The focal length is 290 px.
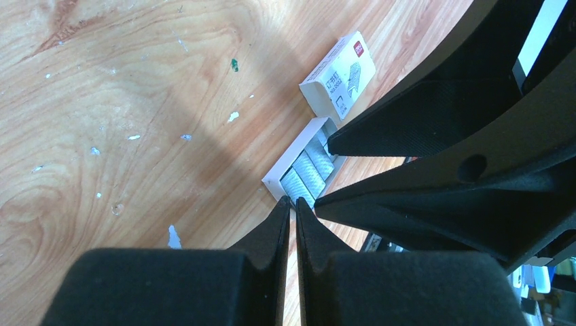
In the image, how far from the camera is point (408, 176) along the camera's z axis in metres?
0.105

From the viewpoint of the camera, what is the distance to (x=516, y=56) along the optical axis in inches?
4.21

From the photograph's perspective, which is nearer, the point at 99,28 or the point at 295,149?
the point at 99,28

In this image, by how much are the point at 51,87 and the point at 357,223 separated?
5.11 inches

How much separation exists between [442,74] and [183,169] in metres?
0.116

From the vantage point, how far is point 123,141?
0.112 metres

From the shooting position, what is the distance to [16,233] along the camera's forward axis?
0.092m

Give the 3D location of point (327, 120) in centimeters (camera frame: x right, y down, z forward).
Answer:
(2.0, -2.6, 17.1)

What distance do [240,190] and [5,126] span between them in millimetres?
89

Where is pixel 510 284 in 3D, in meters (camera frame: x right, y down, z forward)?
(0.024, 0.013, 0.032)

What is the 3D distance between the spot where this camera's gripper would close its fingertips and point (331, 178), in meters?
0.036

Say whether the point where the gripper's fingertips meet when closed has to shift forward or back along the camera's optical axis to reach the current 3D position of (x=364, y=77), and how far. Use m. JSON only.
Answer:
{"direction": "forward", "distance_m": 0.041}

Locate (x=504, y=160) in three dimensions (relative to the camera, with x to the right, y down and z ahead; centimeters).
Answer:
(5.3, -0.1, 7.3)

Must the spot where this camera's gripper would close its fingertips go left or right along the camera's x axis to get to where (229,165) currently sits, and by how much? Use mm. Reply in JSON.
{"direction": "left", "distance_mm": 31}

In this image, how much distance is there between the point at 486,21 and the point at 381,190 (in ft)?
0.228

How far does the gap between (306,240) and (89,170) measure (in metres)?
0.082

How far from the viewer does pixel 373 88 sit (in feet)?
0.741

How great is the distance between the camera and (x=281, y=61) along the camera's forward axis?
0.540 feet

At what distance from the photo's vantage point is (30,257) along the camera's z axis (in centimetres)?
9.5

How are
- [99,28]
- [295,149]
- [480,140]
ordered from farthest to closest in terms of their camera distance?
[295,149]
[99,28]
[480,140]

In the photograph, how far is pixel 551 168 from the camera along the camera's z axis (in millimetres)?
73

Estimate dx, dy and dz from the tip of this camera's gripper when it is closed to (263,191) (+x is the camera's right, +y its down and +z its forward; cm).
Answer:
(-1.5, -0.5, 0.8)

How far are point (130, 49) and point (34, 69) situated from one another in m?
0.031

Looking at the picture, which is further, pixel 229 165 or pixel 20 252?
pixel 229 165

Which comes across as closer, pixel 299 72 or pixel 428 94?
pixel 428 94

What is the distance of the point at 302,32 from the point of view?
0.575 ft

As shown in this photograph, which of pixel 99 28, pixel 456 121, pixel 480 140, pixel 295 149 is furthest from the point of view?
pixel 295 149
